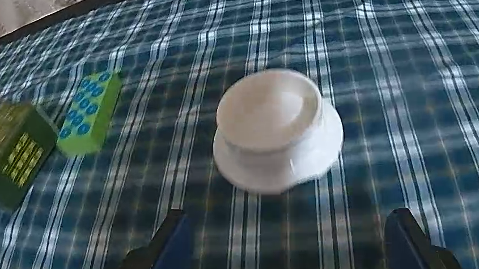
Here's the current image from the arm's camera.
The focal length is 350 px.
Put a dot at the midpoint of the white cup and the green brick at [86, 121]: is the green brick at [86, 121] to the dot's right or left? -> left
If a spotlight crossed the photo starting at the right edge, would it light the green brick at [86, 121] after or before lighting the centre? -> after
